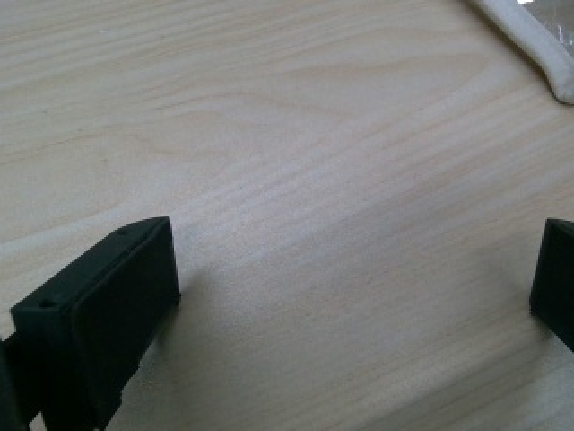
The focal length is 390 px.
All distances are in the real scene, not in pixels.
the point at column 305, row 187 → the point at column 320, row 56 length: 0.05 metres
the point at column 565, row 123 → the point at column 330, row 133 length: 0.08 metres
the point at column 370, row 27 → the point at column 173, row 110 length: 0.08 metres
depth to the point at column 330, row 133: 0.12 metres
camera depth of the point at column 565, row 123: 0.12 metres
